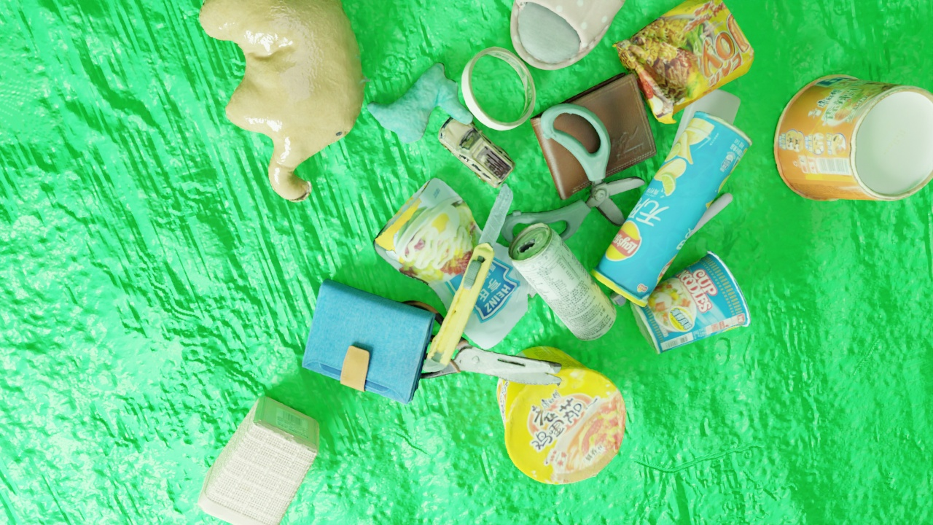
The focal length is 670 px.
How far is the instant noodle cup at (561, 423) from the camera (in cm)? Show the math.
Edge pixels: (552, 347), (552, 484)
True size parallel to the image plane ≈ 15.7 cm
Size in the image = 484 − 347 = 137 px
Depth = focal length × true size ÷ size in the image = 670 × 15.7 ÷ 137 = 76.8 cm
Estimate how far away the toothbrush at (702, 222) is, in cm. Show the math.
Edge pixels: (614, 303), (732, 194)
True size parallel to the image plane ≈ 19.2 cm
Size in the image = √((732 − 614)² + (303 − 194)²) = 161 px
Depth = focal length × true size ÷ size in the image = 670 × 19.2 ÷ 161 = 79.9 cm
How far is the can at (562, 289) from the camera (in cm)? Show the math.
Edge pixels: (520, 231), (606, 332)
True size parallel to the image plane ≈ 14.8 cm
Size in the image = √((606 − 520)² + (332 − 231)²) = 133 px
Depth = focal length × true size ÷ size in the image = 670 × 14.8 ÷ 133 = 74.6 cm
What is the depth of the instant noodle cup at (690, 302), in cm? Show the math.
Edge pixels: (641, 333), (738, 285)
True size parallel to the image plane ≈ 12.6 cm
Size in the image = √((738 − 641)² + (333 − 285)²) = 108 px
Depth = focal length × true size ÷ size in the image = 670 × 12.6 ÷ 108 = 78.2 cm
